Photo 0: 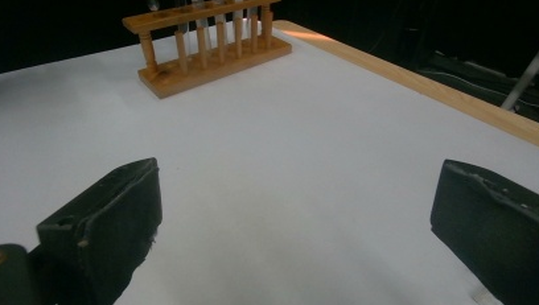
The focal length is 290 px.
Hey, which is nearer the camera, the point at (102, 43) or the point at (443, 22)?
Pretty sure it's the point at (102, 43).
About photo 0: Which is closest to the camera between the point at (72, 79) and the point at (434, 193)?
The point at (434, 193), I think.
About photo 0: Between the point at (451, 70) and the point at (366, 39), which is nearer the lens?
That would be the point at (366, 39).
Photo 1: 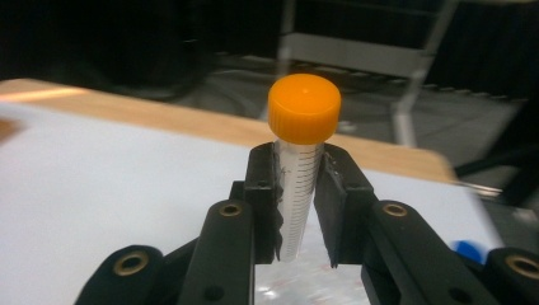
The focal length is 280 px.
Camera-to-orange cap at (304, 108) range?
6.0 cm or so.
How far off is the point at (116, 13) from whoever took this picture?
128.6 cm.
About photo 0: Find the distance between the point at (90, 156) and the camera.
Estimated at 29.3 cm.
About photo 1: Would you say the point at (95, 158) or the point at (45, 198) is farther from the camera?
That's the point at (95, 158).
